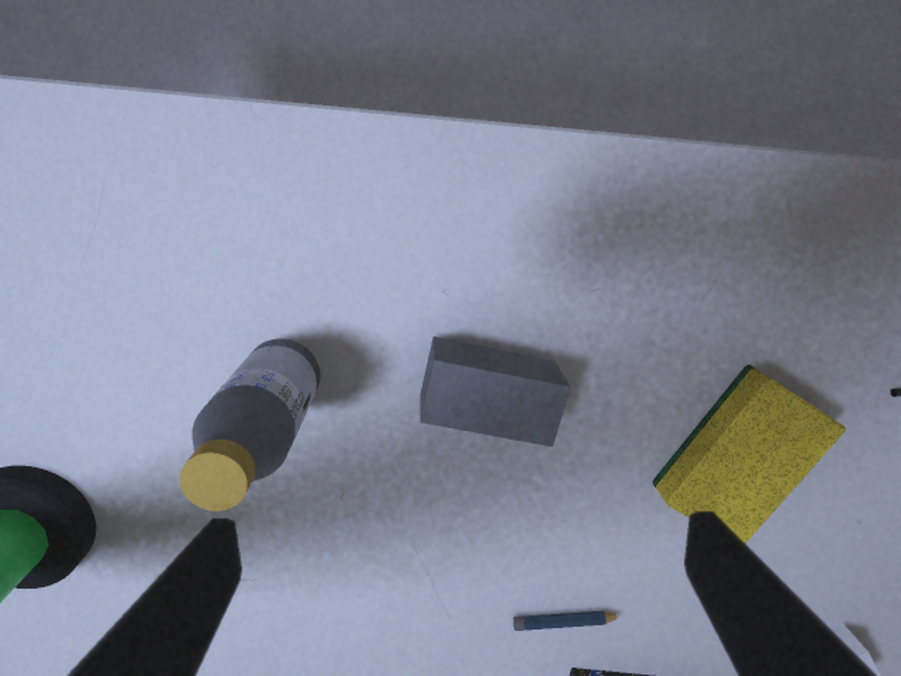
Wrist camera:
What is the lateral distance, with direction, from the gripper tips to the block near (493,392) (centimeters)?
=> 2.2 centimeters to the right
How long is a straight line from the fingertips to the pencil (centimeters)?
=> around 37.7 centimeters
If I'm looking through this camera, how far away is the bottle (centimeters)?
=> around 28.3 centimeters
How far forward of the tool tip is point (635,182), along the tool axis (centimeters)?
=> around 26.4 centimeters
How far do you have to raise or lower the gripper, in its own frame, to point straight at point (231,195) (centimeters)?
=> 6.3 centimeters up
